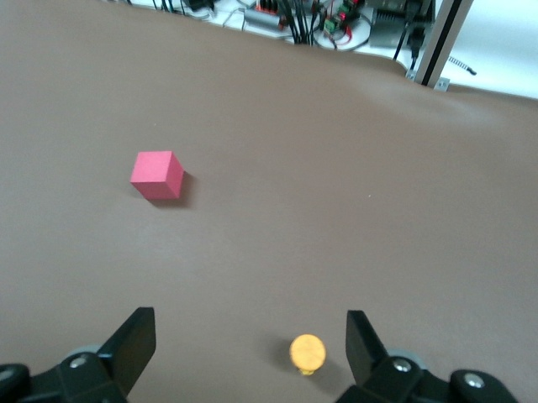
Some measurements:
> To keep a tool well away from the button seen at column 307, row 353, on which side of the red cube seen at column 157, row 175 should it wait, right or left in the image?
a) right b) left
b
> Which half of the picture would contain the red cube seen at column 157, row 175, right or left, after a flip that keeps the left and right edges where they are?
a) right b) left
b
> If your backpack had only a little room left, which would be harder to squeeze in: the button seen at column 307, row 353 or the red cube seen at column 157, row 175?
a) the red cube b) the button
a
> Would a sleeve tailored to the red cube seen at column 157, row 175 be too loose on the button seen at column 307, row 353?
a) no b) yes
b
